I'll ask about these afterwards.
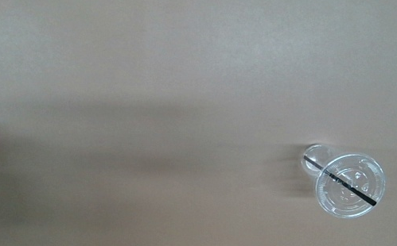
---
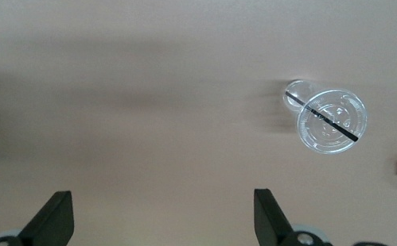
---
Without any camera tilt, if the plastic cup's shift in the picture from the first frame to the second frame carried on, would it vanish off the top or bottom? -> top
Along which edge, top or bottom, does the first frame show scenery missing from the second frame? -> top
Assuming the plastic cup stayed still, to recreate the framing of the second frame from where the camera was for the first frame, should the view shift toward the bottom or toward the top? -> toward the bottom
